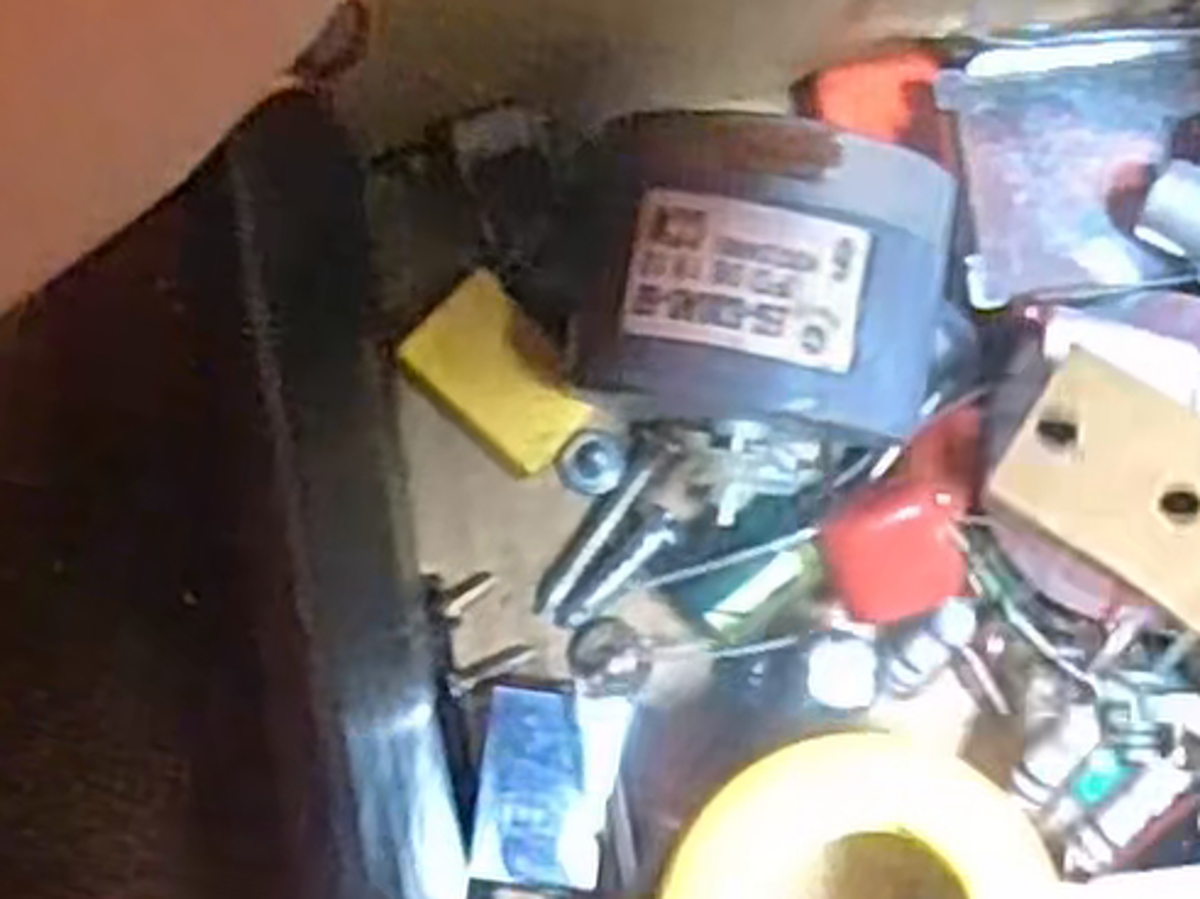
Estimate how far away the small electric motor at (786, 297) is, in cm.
15.1
